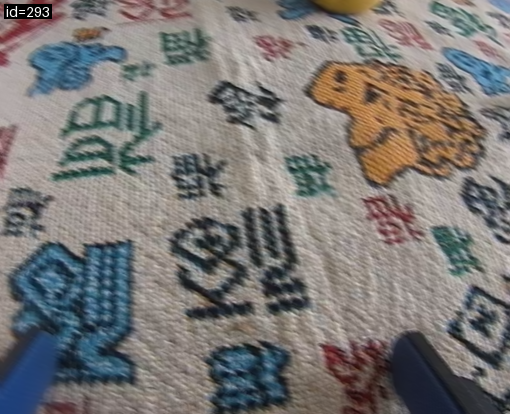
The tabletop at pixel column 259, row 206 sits 14.4 cm from the camera.
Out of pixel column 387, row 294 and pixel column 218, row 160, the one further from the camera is pixel column 218, row 160.
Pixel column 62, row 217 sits 13.7 cm from the camera.
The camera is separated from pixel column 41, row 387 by 9.0 cm.
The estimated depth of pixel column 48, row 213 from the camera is 13.8 cm.
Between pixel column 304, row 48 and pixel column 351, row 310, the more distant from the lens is pixel column 304, row 48.
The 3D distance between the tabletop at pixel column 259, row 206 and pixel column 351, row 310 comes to 4.9 cm.
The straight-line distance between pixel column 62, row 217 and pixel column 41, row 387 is 6.7 cm.
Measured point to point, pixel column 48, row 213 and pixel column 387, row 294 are 12.6 cm apart.
